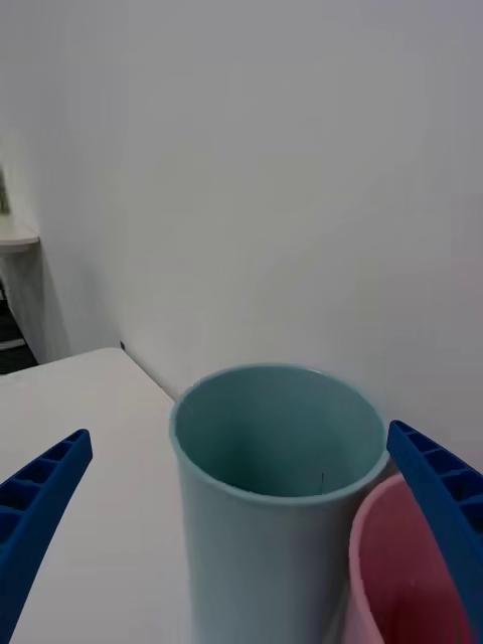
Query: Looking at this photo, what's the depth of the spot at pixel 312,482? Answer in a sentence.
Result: It's 0.386 m away.
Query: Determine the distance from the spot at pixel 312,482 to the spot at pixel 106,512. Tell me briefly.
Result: About 0.260 m, straight-line.
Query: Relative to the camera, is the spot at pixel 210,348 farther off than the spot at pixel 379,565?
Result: Yes.
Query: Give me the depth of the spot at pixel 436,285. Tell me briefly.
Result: About 0.273 m.
